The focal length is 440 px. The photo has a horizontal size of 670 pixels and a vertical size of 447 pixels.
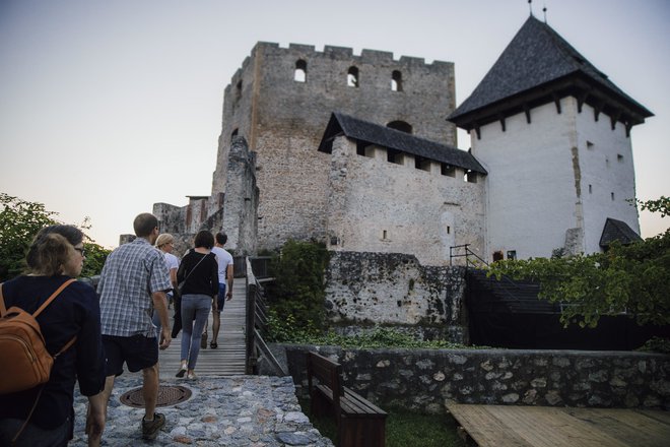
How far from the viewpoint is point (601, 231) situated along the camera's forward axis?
18406mm

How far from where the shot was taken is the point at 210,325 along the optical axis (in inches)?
294

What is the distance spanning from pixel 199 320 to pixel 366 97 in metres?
23.7

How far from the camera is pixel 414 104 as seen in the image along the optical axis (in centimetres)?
2733

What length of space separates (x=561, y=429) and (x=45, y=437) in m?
5.25

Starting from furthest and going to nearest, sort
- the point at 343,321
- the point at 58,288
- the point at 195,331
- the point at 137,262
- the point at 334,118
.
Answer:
the point at 334,118
the point at 343,321
the point at 195,331
the point at 137,262
the point at 58,288

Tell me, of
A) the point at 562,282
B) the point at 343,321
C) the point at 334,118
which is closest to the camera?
the point at 562,282

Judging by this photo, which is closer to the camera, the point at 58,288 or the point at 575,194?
the point at 58,288

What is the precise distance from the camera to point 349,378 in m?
5.80

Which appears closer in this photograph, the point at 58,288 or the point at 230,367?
the point at 58,288

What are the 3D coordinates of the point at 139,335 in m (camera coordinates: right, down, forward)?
(-1.45, 0.83, 3.29)

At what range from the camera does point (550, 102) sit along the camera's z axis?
62.7 feet

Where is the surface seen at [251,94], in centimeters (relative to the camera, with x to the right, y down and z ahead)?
(-482, -740, 2555)

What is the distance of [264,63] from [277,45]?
4.51 feet

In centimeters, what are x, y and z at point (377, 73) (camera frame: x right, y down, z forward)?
(257, -914, 2708)

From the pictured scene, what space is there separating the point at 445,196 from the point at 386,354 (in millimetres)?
14142

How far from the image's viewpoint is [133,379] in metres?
4.70

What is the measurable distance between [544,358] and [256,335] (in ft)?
13.0

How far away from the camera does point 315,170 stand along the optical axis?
81.7 feet

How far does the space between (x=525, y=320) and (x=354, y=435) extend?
29.2 ft

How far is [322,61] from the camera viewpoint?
26.3m

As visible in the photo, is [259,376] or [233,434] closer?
[233,434]

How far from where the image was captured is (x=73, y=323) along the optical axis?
7.08 feet
